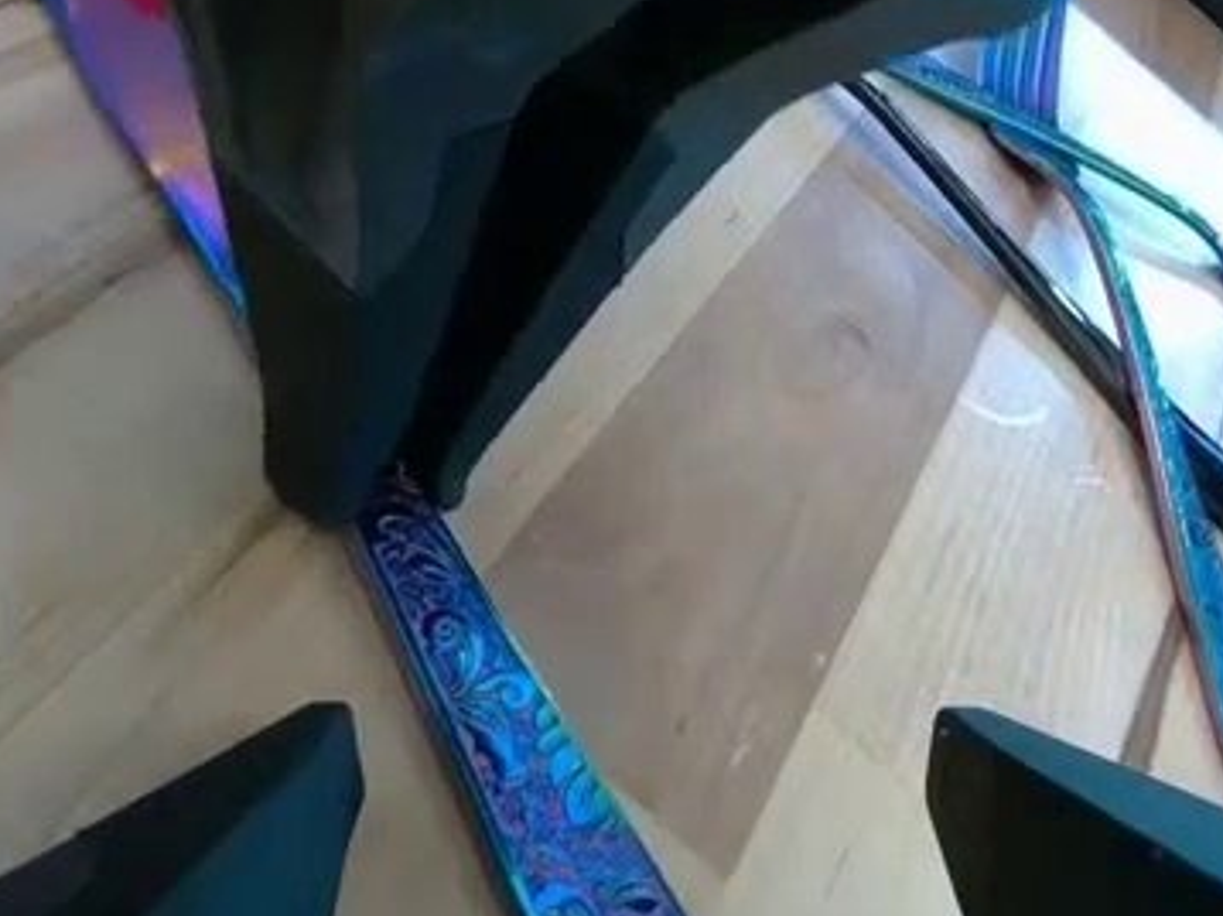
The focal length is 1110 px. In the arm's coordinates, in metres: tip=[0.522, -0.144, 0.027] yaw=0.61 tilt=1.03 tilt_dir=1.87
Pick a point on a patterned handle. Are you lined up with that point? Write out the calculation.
Patterned handle: pixel (541, 798)
Going straight down, the gripper lands at: (565, 800)
Offset right in the picture: about -0.002 m
Offset up in the picture: about 0.000 m
Picture right, in the arm's axes = (cos(yaw), sin(yaw)) = (cos(0.61), sin(0.61)) = (0.820, 0.573)
Picture up, in the arm's axes = (-sin(yaw), cos(yaw)) = (-0.573, 0.820)
Move = offset right * picture right + offset up * picture up = -0.002 * (0.820, 0.573) + 0.000 * (-0.573, 0.820) = (-0.002, -0.001) m
Goal = tip + move = (0.522, -0.144) + (-0.002, -0.001) = (0.520, -0.145) m
Distance to move = sqrt((-0.002)^2 + (-0.001)^2) = 0.002 m
Lined up (within 0.02 m)? 0.002 < 0.02, so yes
